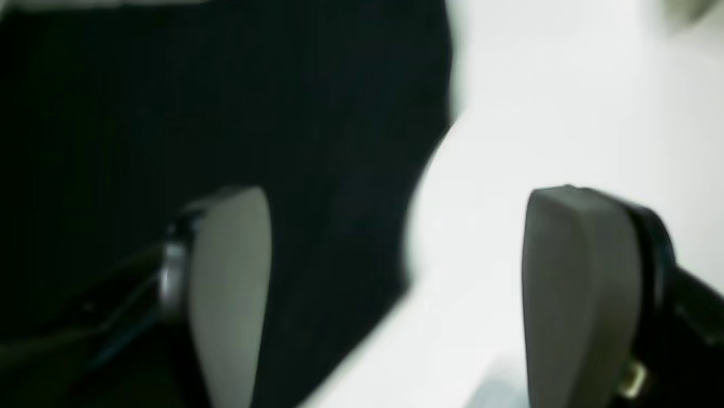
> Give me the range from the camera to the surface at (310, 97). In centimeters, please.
39.0 cm
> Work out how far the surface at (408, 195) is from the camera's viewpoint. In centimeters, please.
33.5 cm
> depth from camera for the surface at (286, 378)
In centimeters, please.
32.4 cm
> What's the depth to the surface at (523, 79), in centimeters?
33.4 cm
